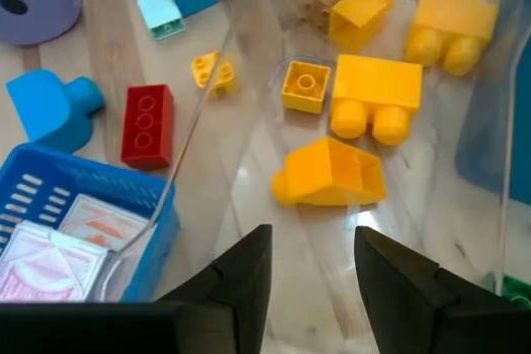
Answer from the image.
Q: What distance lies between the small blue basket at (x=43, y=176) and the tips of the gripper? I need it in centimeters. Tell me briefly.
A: 21.3 cm.
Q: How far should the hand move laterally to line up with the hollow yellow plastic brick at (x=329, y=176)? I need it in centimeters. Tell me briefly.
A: Just about 1.6 cm right.
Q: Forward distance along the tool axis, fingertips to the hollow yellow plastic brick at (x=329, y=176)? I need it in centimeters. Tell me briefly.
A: 8.7 cm.
